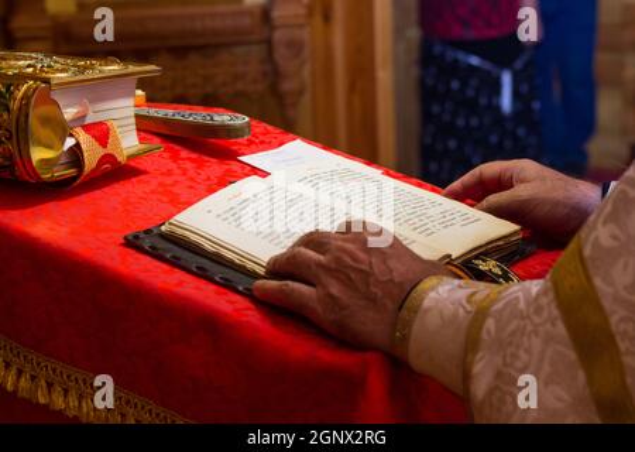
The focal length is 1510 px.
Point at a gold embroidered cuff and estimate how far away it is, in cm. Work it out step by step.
Location: (412, 314)
Edges: (394, 353), (431, 277)
Apparent size = √((431 - 394)² + (353 - 277)²) = 85 px
Real size ≈ 7.1 cm
Depth = focal length × real size / apparent size = 1510 × 7.1 / 85 = 126.1 cm
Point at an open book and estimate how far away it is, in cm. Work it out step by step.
Location: (326, 208)
Edges: (171, 219), (518, 228)
Apparent size = √((518 - 171)² + (228 - 219)²) = 347 px
Real size ≈ 33.8 cm
Depth = focal length × real size / apparent size = 1510 × 33.8 / 347 = 147.1 cm
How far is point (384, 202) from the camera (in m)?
1.53
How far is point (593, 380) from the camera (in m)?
1.19
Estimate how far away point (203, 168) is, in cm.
171.5
